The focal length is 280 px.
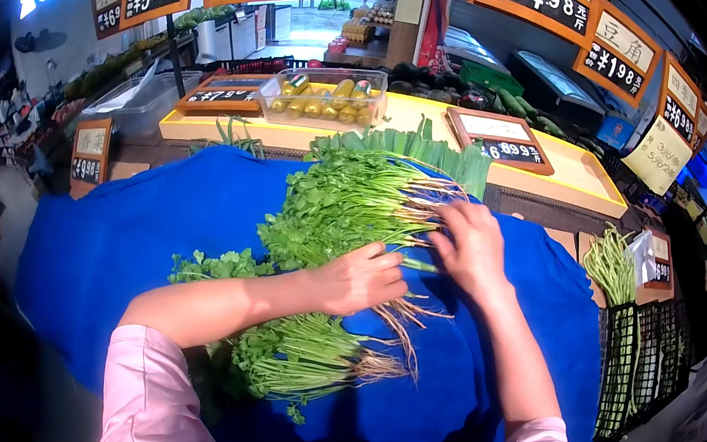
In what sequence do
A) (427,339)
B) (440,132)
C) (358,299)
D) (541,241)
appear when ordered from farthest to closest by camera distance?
(440,132)
(541,241)
(427,339)
(358,299)

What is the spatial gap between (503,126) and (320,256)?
644 millimetres

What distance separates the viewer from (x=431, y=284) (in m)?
0.404

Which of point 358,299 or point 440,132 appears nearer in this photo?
point 358,299

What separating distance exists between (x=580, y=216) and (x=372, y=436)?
74.4cm

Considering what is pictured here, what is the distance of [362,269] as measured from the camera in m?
0.338

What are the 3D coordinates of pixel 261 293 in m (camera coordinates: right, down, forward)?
(-0.100, 0.079, 0.283)

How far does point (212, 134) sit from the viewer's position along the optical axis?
583mm

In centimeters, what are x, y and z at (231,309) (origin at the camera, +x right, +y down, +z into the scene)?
(-12.9, 9.3, 26.1)

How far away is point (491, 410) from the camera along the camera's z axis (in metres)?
0.321

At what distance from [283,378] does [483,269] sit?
0.939ft

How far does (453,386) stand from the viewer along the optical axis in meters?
0.325

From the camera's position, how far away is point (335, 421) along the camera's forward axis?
0.330 meters

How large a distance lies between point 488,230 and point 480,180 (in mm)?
277

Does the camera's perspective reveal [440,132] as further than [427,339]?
Yes

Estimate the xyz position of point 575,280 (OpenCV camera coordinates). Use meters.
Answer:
(0.532, 0.146, 0.499)

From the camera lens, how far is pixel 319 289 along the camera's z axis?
1.024 feet

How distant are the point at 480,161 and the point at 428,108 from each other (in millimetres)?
306

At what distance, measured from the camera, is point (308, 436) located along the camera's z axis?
12.18 inches

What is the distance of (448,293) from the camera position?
1.297 ft

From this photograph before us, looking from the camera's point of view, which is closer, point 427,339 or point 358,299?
point 358,299

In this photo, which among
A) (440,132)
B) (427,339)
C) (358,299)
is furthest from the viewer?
(440,132)

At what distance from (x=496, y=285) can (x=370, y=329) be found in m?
0.189
